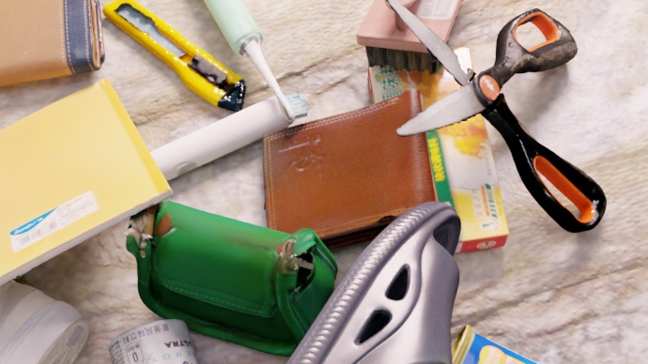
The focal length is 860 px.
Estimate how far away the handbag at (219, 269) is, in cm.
57.9
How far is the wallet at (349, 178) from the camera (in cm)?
62.1
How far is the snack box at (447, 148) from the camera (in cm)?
63.8
